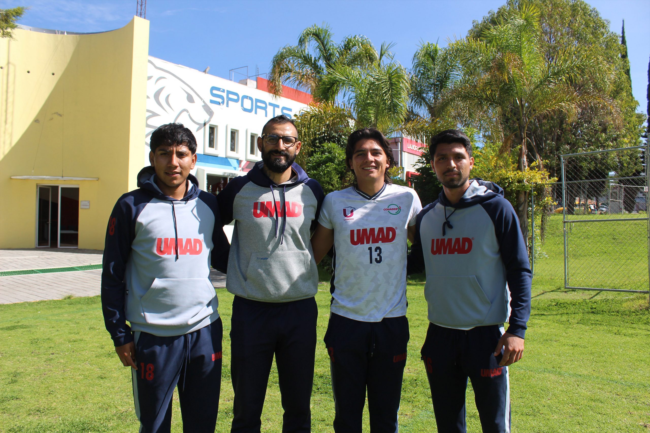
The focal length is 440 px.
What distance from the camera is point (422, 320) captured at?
6.69 m

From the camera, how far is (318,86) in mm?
12492

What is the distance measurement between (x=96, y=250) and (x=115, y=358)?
14.3 m

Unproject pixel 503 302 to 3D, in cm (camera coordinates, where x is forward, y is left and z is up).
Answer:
(256, -104, -50)

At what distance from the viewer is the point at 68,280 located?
10680 millimetres

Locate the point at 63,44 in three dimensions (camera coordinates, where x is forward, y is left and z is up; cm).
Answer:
(1756, 1048, 690)

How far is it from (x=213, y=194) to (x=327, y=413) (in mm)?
2069

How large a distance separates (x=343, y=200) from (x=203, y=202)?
88 centimetres

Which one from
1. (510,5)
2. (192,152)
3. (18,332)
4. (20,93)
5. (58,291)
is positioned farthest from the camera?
(510,5)

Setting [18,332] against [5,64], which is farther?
[5,64]

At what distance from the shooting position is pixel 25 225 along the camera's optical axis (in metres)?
17.7

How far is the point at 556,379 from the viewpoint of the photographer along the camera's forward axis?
4316 millimetres

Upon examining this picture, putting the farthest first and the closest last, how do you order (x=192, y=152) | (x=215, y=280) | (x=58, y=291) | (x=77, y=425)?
(x=215, y=280) → (x=58, y=291) → (x=77, y=425) → (x=192, y=152)

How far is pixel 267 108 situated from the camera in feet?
71.1

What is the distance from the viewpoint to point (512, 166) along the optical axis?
1126cm

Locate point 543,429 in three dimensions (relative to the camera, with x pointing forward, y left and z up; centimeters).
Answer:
(330, -164, -160)

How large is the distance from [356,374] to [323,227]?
92 centimetres

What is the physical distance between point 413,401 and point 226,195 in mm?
2460

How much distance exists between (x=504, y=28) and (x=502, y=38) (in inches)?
14.1

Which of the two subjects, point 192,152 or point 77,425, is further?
point 77,425

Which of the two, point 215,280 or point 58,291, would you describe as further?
point 215,280

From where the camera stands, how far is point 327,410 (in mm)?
3645

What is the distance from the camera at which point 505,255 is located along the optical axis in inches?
99.6
